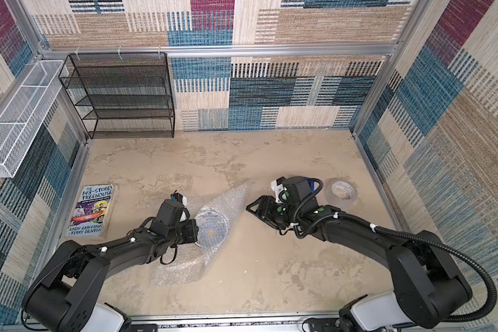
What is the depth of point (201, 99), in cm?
114.7
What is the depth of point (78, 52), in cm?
93.3
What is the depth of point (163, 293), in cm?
82.7
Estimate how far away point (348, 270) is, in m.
0.867
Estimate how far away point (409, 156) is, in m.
0.951
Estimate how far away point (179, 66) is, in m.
1.031
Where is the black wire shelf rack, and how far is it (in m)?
(115, 95), 1.121 m
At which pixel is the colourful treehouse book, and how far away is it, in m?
(93, 203), 0.992 m
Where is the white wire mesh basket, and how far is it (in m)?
(5, 147), 0.729 m
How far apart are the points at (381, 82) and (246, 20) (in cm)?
56.6
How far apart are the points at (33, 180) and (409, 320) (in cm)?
103.3
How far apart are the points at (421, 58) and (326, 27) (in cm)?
30.4
